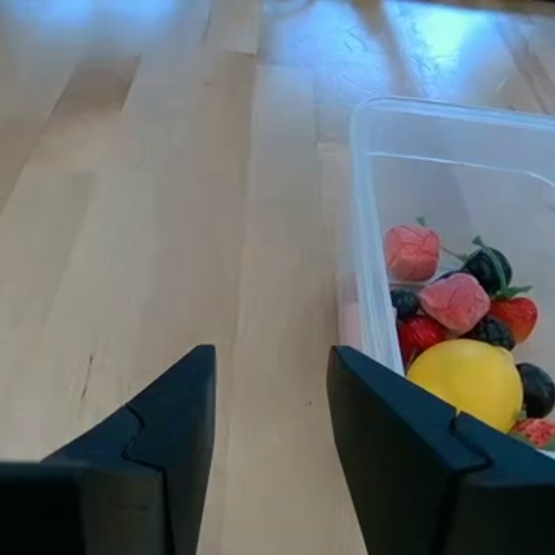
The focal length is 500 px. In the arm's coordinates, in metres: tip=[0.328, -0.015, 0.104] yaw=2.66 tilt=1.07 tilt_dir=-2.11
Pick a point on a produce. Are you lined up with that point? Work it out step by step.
Produce: pixel (454, 299)
Where the gripper would land if it went straight down: (213, 527)
Offset right in the image ≈ 0.116 m
Offset up in the image ≈ 0.099 m
Image right, in the arm's axes = (cos(yaw), sin(yaw)) = (cos(2.66), sin(2.66)) = (-0.886, 0.463)
Image up, in the arm's axes = (-sin(yaw), cos(yaw)) = (-0.463, -0.886)
Move = offset right · image right + offset up · image up = 0.116 · (-0.886, 0.463) + 0.099 · (-0.463, -0.886) = (-0.149, -0.034) m
Goal = tip + move = (0.328, -0.015) + (-0.149, -0.034) = (0.179, -0.049) m
Distance to move = √((-0.149)² + (-0.034)²) = 0.153 m
Lined up (within 0.02 m)? 0.153 ≥ 0.02, so no
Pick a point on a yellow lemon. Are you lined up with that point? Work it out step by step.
Yellow lemon: pixel (464, 370)
Where the gripper would land if it went straight down: (213, 527)
Offset right in the image ≈ 0.109 m
Offset up in the image ≈ 0.058 m
Image right, in the arm's axes = (cos(yaw), sin(yaw)) = (cos(2.66), sin(2.66)) = (-0.886, 0.463)
Image up, in the arm's axes = (-sin(yaw), cos(yaw)) = (-0.463, -0.886)
Move = offset right · image right + offset up · image up = 0.109 · (-0.886, 0.463) + 0.058 · (-0.463, -0.886) = (-0.123, -0.001) m
Goal = tip + move = (0.328, -0.015) + (-0.123, -0.001) = (0.205, -0.016) m
Distance to move = √((-0.123)² + (-0.001)²) = 0.123 m
Lined up (within 0.02 m)? 0.123 ≥ 0.02, so no
